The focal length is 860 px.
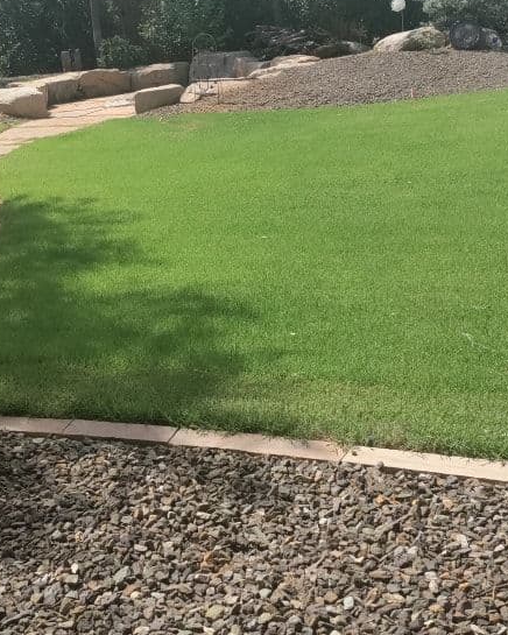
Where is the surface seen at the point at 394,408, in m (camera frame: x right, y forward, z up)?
(0.53, 3.37, -0.34)

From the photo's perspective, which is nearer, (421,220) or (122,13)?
(421,220)

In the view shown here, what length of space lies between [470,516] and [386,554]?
32 cm

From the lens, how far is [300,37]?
17.1m

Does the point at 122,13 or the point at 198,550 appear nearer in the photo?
the point at 198,550

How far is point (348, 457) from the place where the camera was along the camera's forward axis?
310 cm

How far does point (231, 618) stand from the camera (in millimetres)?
2379

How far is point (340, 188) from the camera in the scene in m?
6.99

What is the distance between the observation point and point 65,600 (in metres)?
2.49

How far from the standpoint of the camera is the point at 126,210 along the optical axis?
6.93 metres

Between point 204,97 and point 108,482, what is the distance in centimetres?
1075

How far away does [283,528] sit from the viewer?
8.99ft

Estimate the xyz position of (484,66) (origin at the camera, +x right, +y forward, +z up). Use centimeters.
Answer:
(336, 1237, 365)

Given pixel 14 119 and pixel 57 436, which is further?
pixel 14 119

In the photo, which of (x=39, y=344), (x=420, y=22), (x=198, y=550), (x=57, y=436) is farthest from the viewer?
(x=420, y=22)

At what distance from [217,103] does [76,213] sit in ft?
20.4

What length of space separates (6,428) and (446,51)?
11789 mm

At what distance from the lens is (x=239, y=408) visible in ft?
11.3

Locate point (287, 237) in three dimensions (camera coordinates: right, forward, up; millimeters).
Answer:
(222, 5797, 545)

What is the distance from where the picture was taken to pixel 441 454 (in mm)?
3070

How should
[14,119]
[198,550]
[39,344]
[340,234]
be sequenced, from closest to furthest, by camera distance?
[198,550] → [39,344] → [340,234] → [14,119]

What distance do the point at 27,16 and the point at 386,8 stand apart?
8.21m

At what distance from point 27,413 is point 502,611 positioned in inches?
79.9
